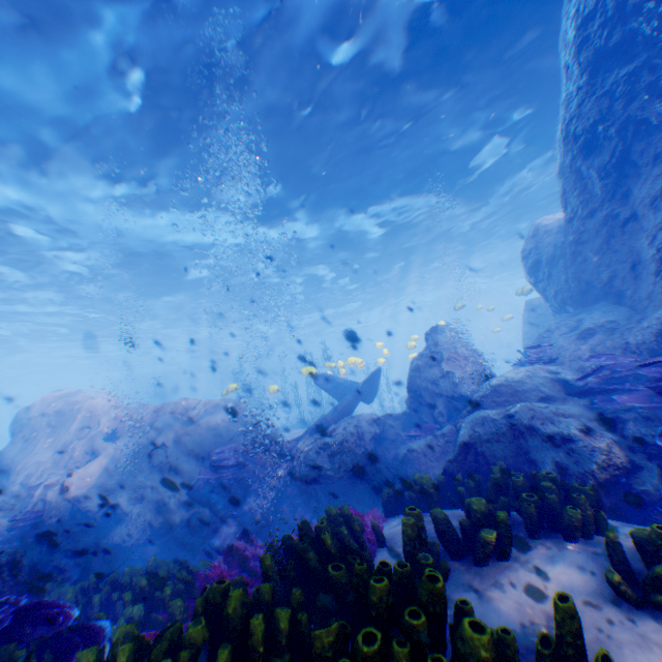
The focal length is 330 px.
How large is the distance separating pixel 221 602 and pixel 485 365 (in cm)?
1031

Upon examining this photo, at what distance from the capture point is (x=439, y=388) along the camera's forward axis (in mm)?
10500

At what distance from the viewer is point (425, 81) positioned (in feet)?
34.9

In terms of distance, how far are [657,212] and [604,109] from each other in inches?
104

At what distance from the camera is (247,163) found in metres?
13.0

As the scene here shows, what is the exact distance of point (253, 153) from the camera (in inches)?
492

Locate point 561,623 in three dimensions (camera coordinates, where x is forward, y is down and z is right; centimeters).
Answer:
(200, 177, 139)

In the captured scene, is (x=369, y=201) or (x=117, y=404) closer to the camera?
(x=117, y=404)

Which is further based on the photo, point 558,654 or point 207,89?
point 207,89

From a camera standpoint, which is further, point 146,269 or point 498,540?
point 146,269

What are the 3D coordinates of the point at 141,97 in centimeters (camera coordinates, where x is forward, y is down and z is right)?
(956, -674, -548)

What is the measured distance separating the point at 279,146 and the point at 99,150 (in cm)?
605

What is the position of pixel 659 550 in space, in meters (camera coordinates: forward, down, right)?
(2.68, 1.78, 2.66)

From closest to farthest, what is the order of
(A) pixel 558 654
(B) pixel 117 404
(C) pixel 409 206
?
(A) pixel 558 654
(B) pixel 117 404
(C) pixel 409 206

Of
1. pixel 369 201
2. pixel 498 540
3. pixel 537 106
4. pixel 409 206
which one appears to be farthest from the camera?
pixel 409 206

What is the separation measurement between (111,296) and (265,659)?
89.8 ft

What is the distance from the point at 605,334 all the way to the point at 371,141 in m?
10.3

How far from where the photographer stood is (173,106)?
393 inches

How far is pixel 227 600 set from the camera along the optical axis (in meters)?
2.53

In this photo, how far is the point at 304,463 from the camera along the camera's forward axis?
9078 millimetres

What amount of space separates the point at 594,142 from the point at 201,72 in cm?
1035

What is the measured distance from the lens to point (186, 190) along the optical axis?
14.0m

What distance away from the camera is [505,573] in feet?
10.7
